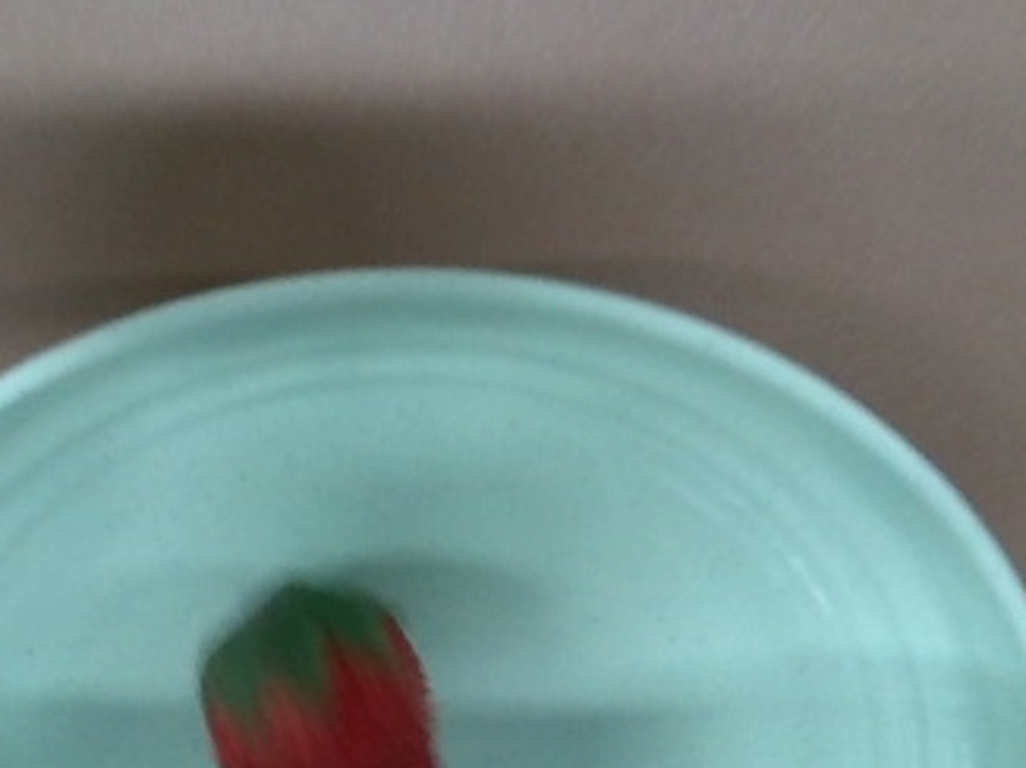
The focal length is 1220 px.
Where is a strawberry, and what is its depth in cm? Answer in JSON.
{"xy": [319, 709], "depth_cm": 15.9}
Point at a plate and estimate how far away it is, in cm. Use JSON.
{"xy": [731, 646], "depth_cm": 18.7}
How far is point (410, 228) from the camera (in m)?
0.166
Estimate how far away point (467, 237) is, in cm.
16.7
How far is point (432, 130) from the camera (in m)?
0.161
